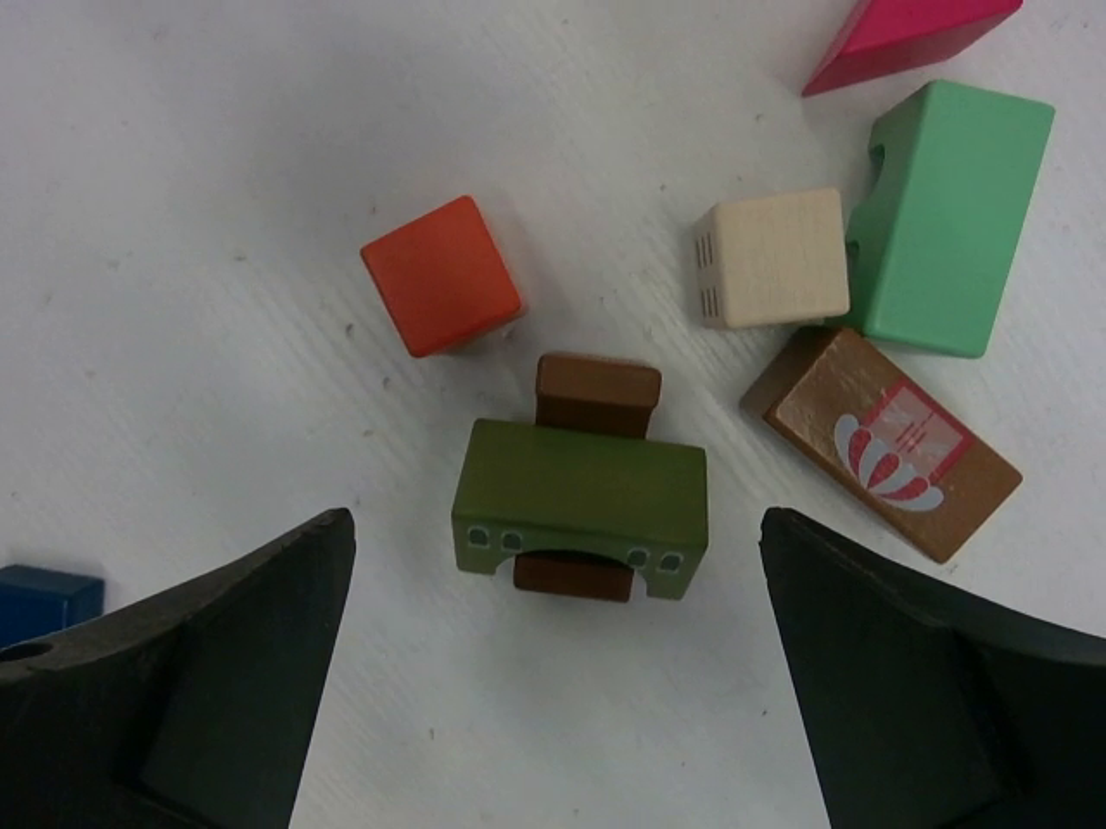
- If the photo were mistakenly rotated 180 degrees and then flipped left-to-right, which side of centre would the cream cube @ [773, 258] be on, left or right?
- Right
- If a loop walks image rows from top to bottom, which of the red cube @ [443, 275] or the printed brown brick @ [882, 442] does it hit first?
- The red cube
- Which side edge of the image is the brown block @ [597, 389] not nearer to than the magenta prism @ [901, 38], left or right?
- Right
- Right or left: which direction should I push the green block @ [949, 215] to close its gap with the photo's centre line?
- Left
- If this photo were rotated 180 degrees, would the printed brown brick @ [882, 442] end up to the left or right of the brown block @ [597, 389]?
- Left
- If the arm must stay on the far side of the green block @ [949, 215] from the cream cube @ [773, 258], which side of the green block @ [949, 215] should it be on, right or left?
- Right
